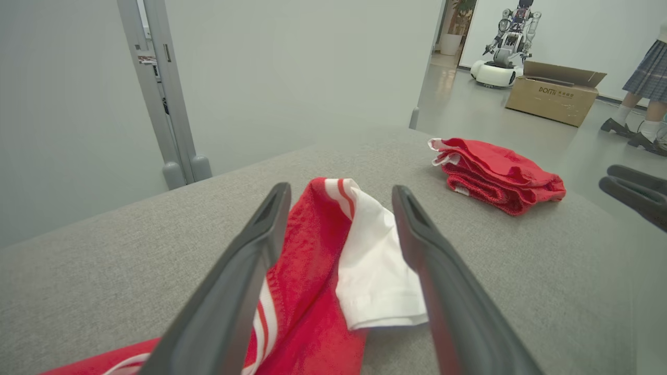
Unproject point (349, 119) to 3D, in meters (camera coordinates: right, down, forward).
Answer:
(0.067, -0.237, 1.002)

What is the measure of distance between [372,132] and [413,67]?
2.400ft

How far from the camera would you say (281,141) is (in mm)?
825

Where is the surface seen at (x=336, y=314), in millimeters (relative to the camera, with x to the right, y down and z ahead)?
(2, 91, 170)

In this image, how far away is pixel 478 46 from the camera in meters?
3.84

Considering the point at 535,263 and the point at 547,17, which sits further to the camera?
the point at 547,17

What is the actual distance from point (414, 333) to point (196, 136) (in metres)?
0.64

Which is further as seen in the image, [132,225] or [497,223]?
[497,223]

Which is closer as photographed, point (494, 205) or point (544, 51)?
point (494, 205)

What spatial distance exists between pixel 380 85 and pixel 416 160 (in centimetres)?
67.7

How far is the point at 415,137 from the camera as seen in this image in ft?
1.83

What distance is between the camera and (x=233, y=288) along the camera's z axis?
64 mm

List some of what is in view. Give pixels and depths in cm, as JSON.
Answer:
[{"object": "cardboard box", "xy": [555, 91], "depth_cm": 270.1}, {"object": "garment", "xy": [307, 250], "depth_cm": 16.6}]

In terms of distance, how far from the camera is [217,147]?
2.257ft

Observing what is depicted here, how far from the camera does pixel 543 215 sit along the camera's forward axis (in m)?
0.35

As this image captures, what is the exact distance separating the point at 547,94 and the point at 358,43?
298.5cm

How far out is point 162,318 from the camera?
185mm

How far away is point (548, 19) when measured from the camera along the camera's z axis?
3.15m
